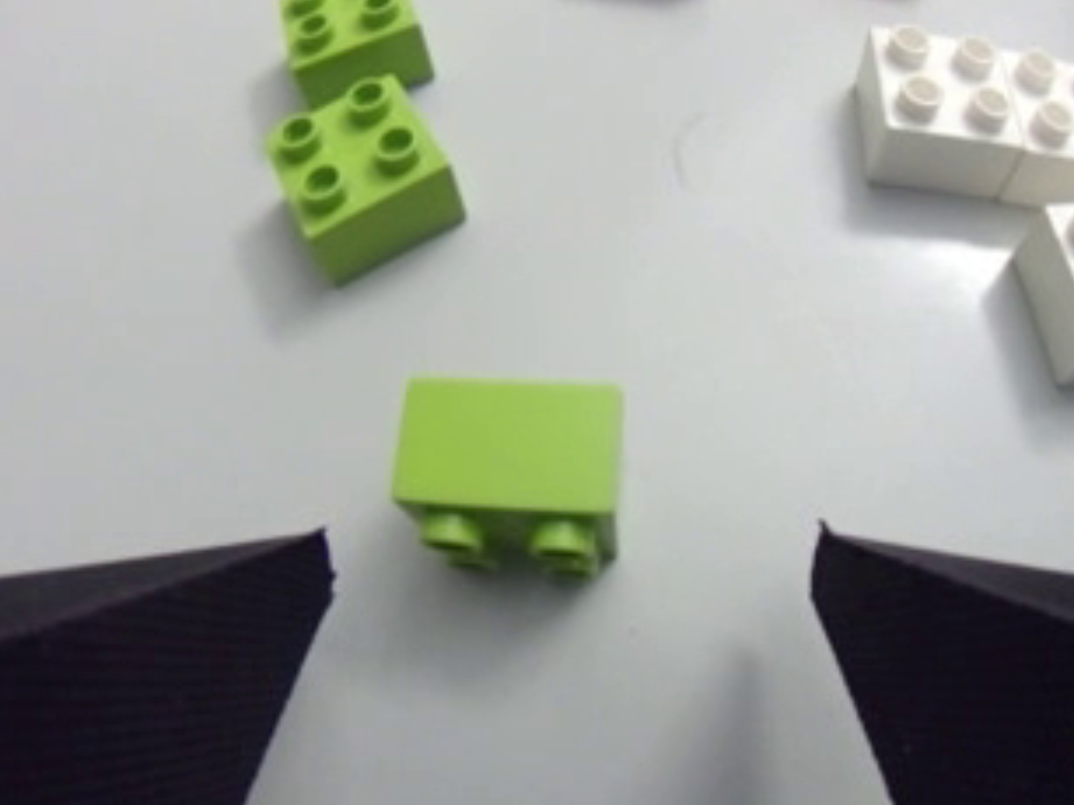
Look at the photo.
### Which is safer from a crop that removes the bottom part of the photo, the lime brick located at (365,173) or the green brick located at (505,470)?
The lime brick.

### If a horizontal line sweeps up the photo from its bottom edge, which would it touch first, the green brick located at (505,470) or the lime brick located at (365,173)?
The green brick.

